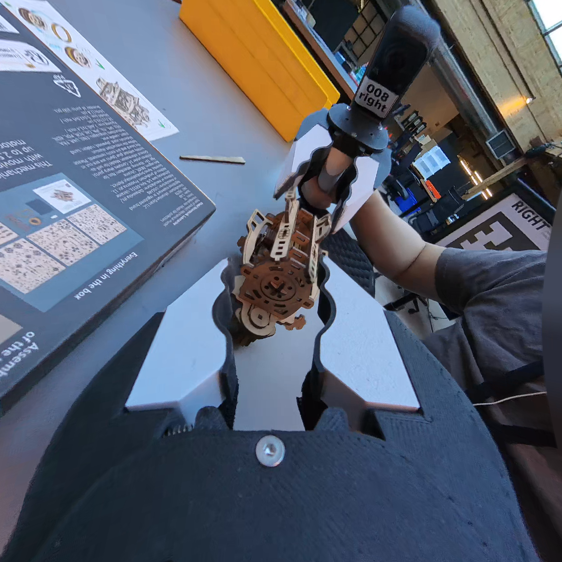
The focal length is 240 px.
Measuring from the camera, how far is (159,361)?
2.88 inches

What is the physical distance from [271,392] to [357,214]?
33.6cm

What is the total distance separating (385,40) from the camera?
20.7cm

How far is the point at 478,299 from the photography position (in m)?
0.355

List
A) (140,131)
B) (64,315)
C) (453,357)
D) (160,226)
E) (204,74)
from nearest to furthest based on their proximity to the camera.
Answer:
(64,315), (160,226), (140,131), (453,357), (204,74)

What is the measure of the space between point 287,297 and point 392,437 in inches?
4.32

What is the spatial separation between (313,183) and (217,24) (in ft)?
1.105

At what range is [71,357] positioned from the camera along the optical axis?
117 millimetres

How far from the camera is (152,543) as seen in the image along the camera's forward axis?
0.039 metres

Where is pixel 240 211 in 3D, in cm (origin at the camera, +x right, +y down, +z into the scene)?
(-4.5, -7.8, 26.9)

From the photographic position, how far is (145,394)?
0.064 metres

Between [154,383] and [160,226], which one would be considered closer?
[154,383]

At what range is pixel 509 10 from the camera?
4711 millimetres

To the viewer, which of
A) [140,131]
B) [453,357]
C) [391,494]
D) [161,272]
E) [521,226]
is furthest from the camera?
[521,226]

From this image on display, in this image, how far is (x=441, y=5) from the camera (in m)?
4.950

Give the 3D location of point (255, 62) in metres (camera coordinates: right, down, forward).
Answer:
(-0.044, -0.367, 0.408)

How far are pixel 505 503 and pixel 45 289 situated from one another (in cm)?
14.6

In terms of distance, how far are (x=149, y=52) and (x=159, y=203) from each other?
28.6 cm

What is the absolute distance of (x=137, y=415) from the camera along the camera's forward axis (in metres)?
0.060

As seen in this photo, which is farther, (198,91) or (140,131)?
(198,91)

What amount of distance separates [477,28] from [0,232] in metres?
8.161

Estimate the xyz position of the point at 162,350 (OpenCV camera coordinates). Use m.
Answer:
(-0.038, 0.022, 0.077)

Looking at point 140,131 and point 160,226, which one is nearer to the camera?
point 160,226
